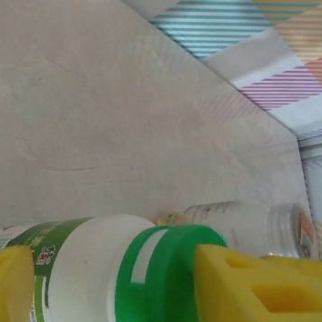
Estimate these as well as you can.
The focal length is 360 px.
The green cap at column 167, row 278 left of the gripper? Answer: No
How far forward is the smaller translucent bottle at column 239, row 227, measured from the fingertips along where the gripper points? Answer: Estimated 9.7 cm.
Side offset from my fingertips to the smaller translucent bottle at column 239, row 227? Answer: Roughly 7.7 cm to the right.
